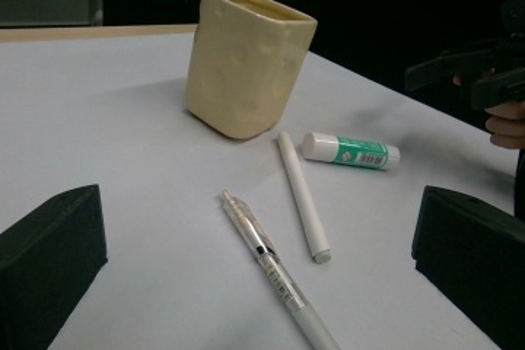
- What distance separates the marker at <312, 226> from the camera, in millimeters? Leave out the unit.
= 218
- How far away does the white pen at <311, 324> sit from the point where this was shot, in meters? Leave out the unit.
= 0.164
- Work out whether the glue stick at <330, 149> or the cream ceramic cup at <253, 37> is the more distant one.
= glue stick
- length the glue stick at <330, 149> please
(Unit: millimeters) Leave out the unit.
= 100
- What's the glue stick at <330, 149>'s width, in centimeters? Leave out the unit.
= 2.4
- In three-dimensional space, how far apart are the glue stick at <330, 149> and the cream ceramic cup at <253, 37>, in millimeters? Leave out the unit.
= 125
